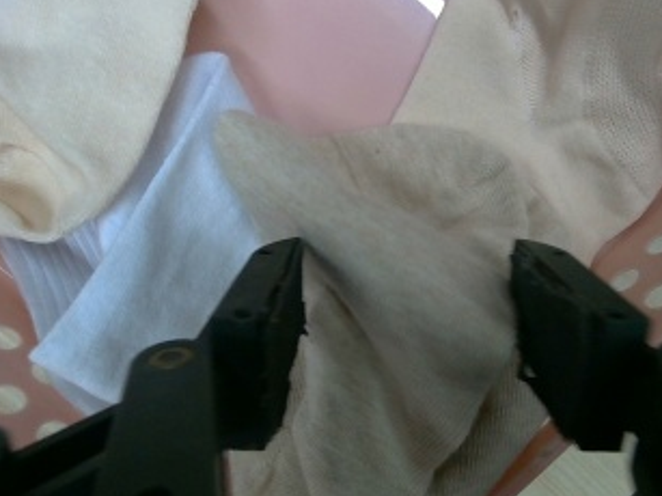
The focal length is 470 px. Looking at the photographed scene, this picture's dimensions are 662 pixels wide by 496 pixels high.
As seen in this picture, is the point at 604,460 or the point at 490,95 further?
the point at 604,460

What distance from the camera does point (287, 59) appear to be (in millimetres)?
147

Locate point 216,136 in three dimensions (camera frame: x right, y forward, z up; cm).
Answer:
(-2.9, 12.1, 2.8)

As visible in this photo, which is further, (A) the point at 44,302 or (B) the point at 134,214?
(A) the point at 44,302

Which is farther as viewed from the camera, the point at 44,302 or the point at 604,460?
the point at 604,460

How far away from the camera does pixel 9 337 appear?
0.141 metres

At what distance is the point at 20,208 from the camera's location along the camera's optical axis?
0.427 feet

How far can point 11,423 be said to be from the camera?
4.81 inches

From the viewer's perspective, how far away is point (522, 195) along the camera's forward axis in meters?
0.131

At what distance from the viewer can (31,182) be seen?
0.131 m

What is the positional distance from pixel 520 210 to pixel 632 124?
4.5 cm

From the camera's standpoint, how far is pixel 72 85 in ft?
0.408

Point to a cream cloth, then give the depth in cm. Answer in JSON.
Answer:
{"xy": [29, 93], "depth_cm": 12.5}

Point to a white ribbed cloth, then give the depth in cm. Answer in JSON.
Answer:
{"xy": [162, 255], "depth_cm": 12.9}

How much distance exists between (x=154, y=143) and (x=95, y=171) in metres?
0.016

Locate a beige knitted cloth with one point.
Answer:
(417, 311)

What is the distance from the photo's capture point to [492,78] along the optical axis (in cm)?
14.1

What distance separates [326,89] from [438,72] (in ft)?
0.116

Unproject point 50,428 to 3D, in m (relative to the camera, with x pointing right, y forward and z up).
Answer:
(-0.073, 0.128, -0.047)

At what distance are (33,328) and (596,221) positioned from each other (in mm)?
179
